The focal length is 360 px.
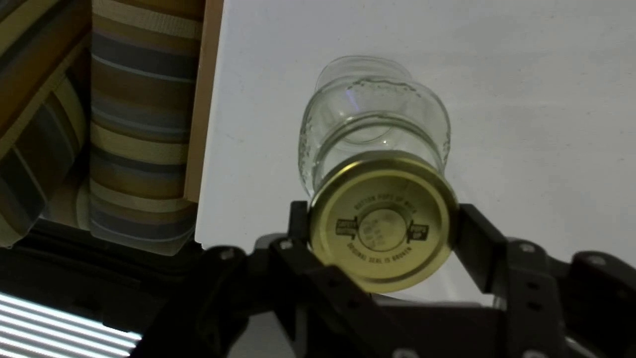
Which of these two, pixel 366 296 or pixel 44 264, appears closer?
pixel 366 296

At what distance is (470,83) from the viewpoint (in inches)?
12.14

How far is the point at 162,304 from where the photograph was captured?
69.9 centimetres

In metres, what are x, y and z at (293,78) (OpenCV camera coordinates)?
(-0.021, -0.089, 0.316)

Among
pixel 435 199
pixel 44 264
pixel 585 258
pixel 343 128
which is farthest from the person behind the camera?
pixel 44 264

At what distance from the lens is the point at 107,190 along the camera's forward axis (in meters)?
0.432

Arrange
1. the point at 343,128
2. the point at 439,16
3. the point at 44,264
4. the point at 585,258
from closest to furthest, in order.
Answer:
the point at 585,258, the point at 343,128, the point at 439,16, the point at 44,264

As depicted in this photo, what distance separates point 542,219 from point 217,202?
32.2cm

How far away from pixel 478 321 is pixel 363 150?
8.5 centimetres

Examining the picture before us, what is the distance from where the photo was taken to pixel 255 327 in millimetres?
780

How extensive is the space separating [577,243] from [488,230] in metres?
0.300

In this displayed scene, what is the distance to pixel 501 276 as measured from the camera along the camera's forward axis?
125 millimetres

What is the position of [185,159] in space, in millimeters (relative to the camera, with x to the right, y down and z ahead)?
(-152, -24, 415)

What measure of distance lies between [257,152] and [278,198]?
0.051 meters

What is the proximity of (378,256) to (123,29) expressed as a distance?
1.121 feet

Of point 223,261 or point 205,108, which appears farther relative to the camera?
point 205,108

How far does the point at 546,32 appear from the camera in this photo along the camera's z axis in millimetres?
288

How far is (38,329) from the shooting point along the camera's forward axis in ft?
2.317

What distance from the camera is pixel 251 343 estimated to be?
2.454ft

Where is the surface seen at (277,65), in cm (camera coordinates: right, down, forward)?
(-3.6, -9.9, 31.3)

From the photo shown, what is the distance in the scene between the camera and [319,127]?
182 mm

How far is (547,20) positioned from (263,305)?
307 millimetres

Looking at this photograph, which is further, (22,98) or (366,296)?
(22,98)
